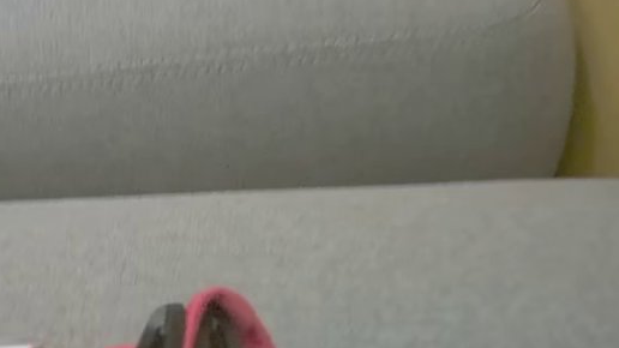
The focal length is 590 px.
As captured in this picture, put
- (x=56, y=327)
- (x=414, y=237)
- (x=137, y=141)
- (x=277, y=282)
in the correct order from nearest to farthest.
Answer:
(x=56, y=327) < (x=277, y=282) < (x=414, y=237) < (x=137, y=141)

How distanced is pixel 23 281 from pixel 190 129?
0.585ft

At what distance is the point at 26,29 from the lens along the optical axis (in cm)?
35.8

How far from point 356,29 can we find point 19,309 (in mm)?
258

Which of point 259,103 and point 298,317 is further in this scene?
point 259,103

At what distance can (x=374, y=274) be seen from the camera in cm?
20.8

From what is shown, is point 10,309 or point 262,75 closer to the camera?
point 10,309

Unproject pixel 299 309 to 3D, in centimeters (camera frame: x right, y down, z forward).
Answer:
(-0.3, 4.4, 19.2)

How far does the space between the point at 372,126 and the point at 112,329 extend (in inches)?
9.35

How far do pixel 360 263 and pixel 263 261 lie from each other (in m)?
0.03

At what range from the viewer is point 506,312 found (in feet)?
0.64

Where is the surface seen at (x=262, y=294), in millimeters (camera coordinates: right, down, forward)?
(-15, 40, 197)

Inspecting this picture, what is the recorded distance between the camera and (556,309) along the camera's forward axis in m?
0.20

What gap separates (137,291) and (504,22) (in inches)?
11.56

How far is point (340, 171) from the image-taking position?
38.9 centimetres

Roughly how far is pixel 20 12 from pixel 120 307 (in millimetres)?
258

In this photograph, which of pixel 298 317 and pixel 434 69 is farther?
pixel 434 69

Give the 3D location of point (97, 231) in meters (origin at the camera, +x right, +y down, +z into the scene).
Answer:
(-0.084, 0.022, 0.226)

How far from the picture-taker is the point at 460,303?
19.9 cm

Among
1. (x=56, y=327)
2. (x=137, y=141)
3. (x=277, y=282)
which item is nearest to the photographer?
(x=56, y=327)

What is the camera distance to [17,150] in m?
0.35

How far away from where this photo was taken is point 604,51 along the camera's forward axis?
0.43 m

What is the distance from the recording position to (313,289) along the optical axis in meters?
0.20
